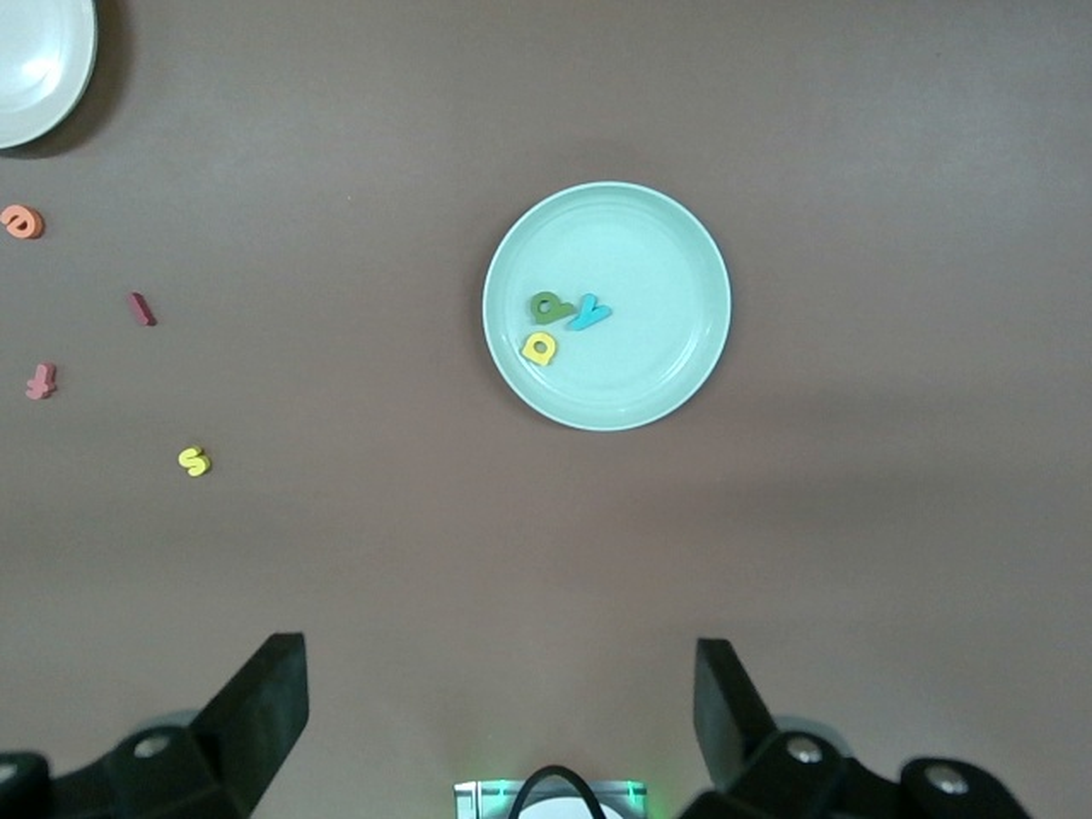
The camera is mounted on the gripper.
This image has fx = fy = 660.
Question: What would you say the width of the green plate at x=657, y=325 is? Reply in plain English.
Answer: Approximately 200 mm.

